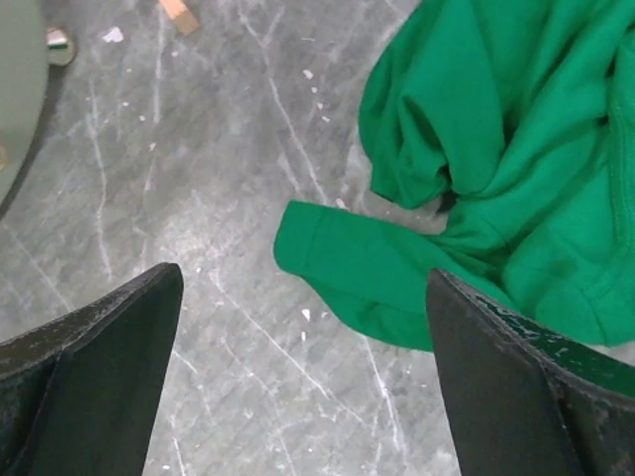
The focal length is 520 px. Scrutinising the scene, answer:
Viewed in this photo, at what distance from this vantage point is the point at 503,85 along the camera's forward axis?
0.861ft

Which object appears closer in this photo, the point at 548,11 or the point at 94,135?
the point at 548,11

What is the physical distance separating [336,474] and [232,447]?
0.063 m

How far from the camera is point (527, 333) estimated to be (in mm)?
97

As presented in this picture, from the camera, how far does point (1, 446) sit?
0.066 m

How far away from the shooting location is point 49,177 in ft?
1.100

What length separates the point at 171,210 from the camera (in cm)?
32.1

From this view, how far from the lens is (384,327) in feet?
0.939

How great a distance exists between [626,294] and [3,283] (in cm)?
35.8

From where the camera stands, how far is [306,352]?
0.998 ft

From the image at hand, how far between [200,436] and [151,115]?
0.201 metres

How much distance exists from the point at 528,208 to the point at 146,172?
0.225 meters

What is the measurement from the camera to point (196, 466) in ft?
1.020

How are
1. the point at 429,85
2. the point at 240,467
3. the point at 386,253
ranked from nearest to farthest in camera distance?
the point at 429,85
the point at 386,253
the point at 240,467

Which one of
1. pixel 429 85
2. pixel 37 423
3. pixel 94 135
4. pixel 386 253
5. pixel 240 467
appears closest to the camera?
pixel 37 423

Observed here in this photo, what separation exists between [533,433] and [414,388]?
8.76 inches

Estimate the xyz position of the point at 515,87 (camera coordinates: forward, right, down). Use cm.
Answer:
(26.5, 10.2, -7.8)

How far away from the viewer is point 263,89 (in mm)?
317

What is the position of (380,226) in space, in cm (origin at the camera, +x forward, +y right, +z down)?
(28.2, 3.4, -0.6)

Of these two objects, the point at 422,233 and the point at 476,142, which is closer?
the point at 476,142

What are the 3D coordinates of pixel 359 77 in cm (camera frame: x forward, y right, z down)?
(30.8, 2.5, -9.7)

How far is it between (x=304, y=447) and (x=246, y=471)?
0.038 metres

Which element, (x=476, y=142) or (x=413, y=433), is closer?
(x=476, y=142)
